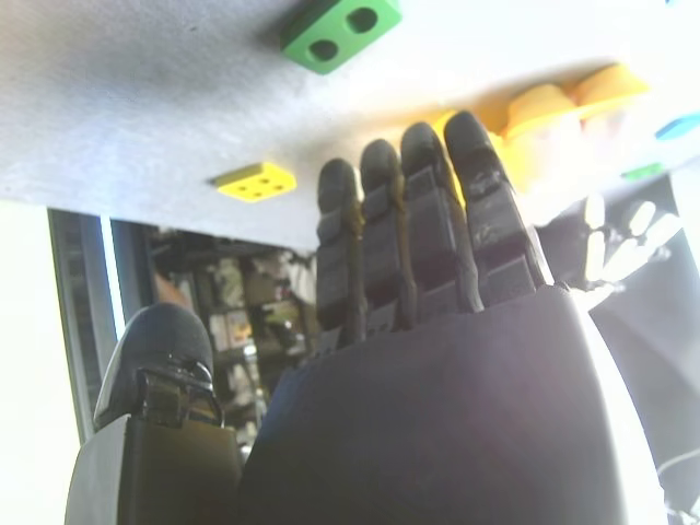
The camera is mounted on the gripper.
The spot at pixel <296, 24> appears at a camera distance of 12.8 centimeters.
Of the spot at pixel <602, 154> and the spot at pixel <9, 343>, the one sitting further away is the spot at pixel <9, 343>.
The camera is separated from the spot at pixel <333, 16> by 12.4 centimeters.
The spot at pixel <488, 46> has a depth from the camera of 17.1 centimeters.
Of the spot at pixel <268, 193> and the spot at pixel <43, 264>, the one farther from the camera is the spot at pixel <43, 264>.
